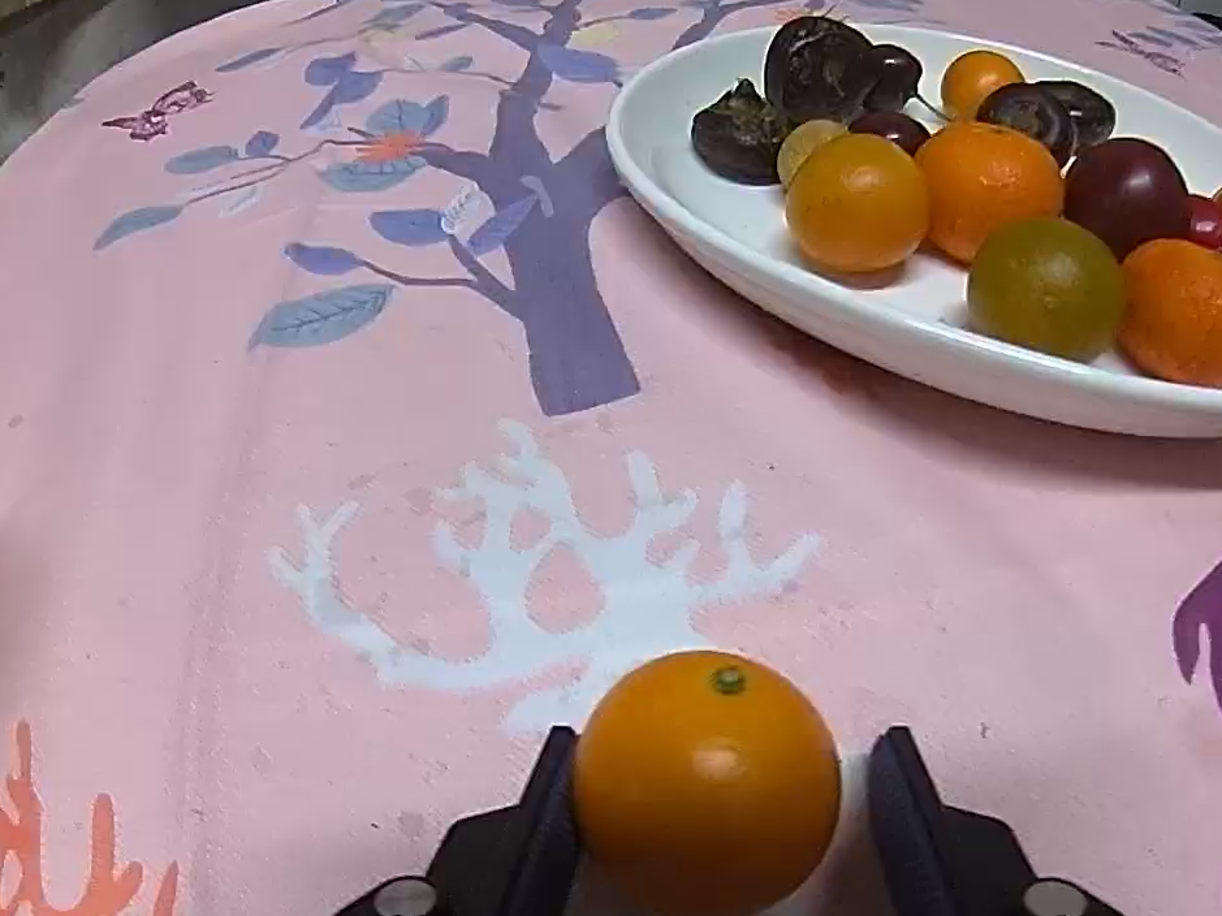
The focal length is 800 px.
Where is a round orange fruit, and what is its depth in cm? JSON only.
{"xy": [706, 768], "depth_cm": 9.5}
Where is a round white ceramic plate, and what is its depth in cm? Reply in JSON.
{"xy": [907, 322], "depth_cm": 14.4}
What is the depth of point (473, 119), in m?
0.27
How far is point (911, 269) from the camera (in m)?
0.20
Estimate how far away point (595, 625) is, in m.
0.14
